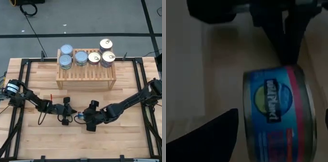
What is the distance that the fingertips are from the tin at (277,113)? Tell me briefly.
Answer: The tin at (277,113) is 1.0 cm away.
